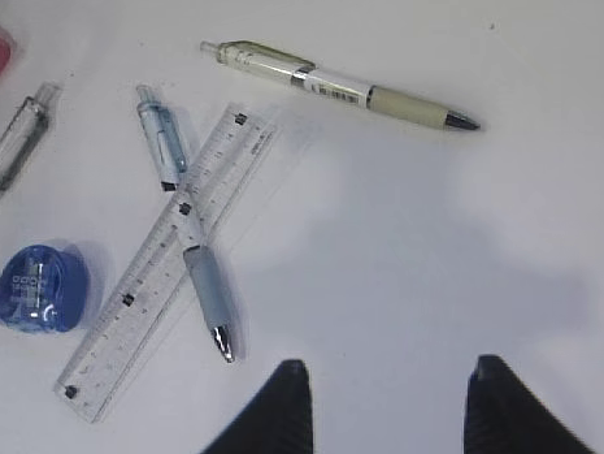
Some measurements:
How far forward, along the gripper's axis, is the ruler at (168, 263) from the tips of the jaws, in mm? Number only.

175

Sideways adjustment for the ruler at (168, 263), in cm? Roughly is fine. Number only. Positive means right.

-10

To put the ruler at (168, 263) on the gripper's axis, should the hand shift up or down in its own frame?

down

